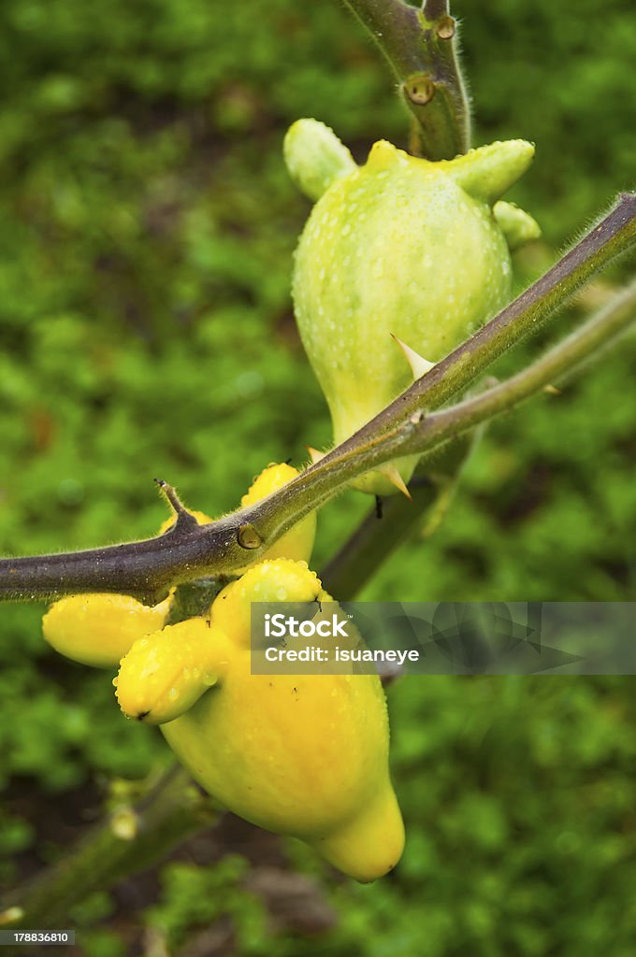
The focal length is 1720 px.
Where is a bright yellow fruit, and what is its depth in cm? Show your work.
Location: (294, 741)
Opposite edges: (220, 594), (371, 878)
Span in the image = √((371 - 220)² + (878 - 594)²) = 322 px
Actual span ≈ 5.5 cm
Depth = focal length × actual span / span in the image = 1720 × 5.5 / 322 = 29.4 cm
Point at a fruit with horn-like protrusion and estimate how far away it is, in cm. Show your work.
Location: (397, 266)
Opposite edges: (356, 484), (428, 163)
Span in the image = √((428 - 356)² + (484 - 163)²) = 329 px
Actual span ≈ 5.9 cm
Depth = focal length × actual span / span in the image = 1720 × 5.9 / 329 = 30.8 cm
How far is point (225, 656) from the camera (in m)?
0.288
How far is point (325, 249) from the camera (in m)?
0.311
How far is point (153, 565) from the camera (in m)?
0.284
